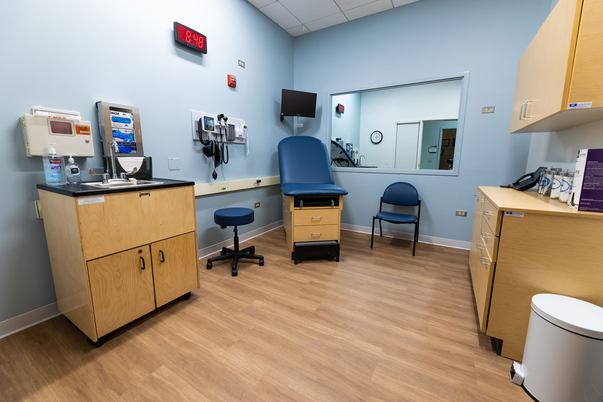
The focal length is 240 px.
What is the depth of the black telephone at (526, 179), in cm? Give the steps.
Edge pixels: (503, 187), (546, 167)
Physical size across the view ≈ 39.8 cm
Apparent size = √((546 - 503)² + (187 - 167)²) = 47 px
Depth = focal length × physical size / apparent size = 240 × 39.8 / 47 = 203.2 cm
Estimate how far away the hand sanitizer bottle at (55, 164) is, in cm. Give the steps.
Edge pixels: (51, 143), (57, 184)
Physical size across the view ≈ 28.4 cm
Apparent size = √((57 - 51)² + (184 - 143)²) = 41 px
Depth = focal length × physical size / apparent size = 240 × 28.4 / 41 = 166.2 cm
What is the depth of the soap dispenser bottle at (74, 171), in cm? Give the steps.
Edge pixels: (71, 155), (74, 183)
Physical size across the view ≈ 19.8 cm
Apparent size = √((74 - 71)² + (183 - 155)²) = 28 px
Depth = focal length × physical size / apparent size = 240 × 19.8 / 28 = 169.7 cm
